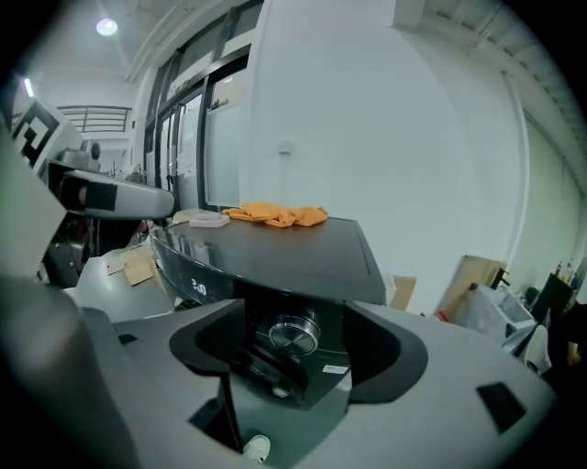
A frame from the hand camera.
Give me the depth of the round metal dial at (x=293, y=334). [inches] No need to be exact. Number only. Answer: 6
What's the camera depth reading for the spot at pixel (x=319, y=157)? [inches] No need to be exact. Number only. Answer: 31
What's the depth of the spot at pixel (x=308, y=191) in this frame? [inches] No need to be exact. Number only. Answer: 35
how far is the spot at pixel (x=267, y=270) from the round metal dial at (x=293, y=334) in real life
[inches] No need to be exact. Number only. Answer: 4
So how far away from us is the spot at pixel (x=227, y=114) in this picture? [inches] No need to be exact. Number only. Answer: 48
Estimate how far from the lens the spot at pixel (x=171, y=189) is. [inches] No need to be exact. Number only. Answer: 72
